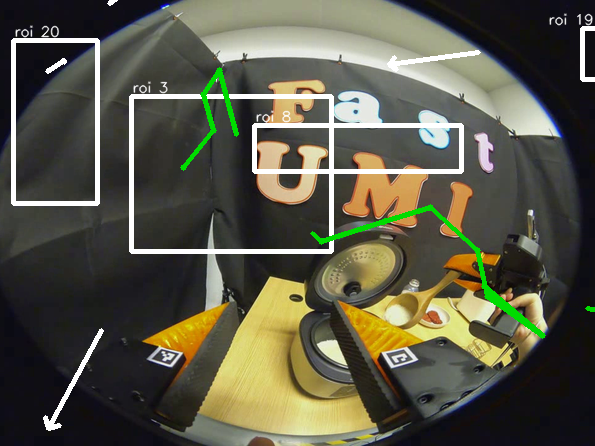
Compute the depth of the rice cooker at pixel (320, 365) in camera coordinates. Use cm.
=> 27.1 centimeters from the camera.
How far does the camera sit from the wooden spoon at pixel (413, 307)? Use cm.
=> 27.2 centimeters from the camera.
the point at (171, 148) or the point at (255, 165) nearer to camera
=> The point at (171, 148) is in front.
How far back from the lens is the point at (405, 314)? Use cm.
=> Its depth is about 27.5 centimeters.
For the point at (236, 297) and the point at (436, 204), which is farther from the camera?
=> That would be the point at (236, 297).
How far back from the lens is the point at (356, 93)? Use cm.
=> The depth is 74.4 centimeters.
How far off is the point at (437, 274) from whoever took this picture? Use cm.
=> It's about 84.4 centimeters away.
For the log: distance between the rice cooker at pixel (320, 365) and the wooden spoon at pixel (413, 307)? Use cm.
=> Somewhere around 20.3 centimeters.
